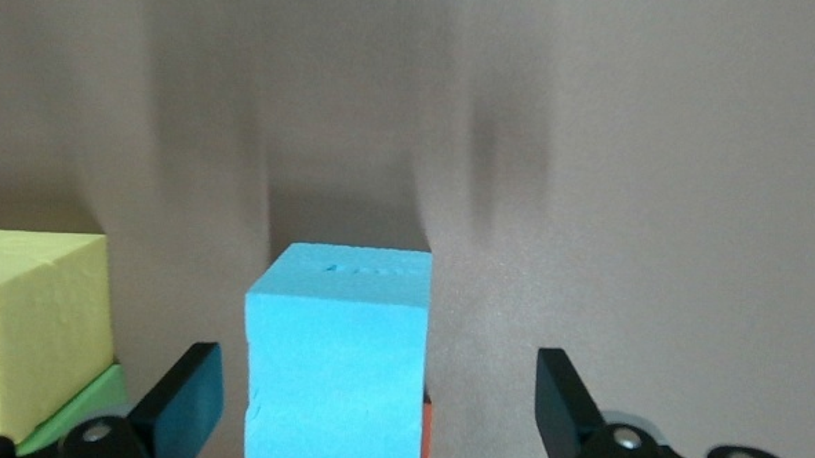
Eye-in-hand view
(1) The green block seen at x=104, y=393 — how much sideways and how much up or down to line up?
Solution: left 120 millimetres, down 36 millimetres
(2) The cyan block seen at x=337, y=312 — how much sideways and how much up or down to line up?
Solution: left 12 millimetres, up 22 millimetres
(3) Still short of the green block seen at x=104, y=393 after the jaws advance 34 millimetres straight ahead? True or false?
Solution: true
